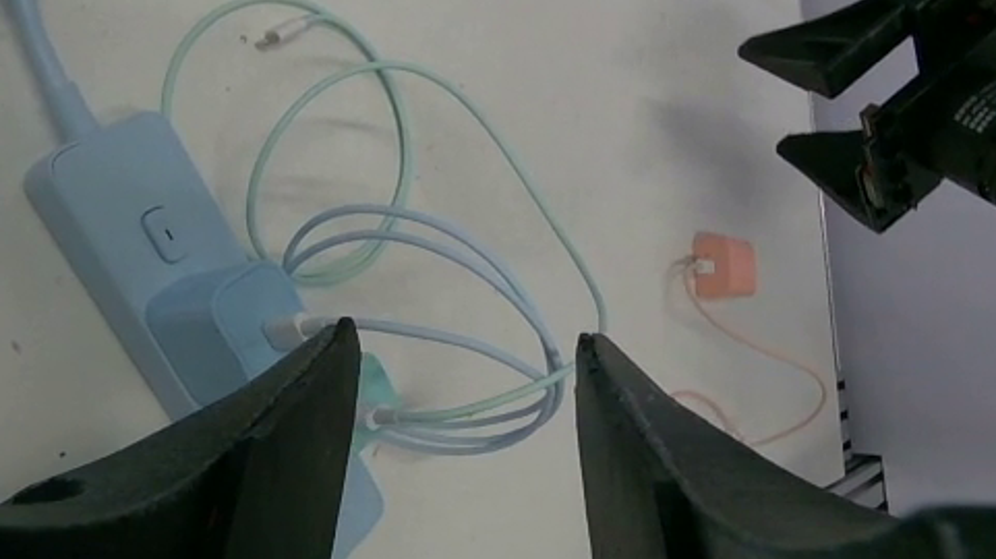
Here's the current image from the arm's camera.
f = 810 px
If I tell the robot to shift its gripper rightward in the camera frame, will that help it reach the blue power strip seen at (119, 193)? No
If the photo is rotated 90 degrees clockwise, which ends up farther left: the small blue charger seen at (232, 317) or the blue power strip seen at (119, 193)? The small blue charger
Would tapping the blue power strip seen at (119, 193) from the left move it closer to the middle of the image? Yes
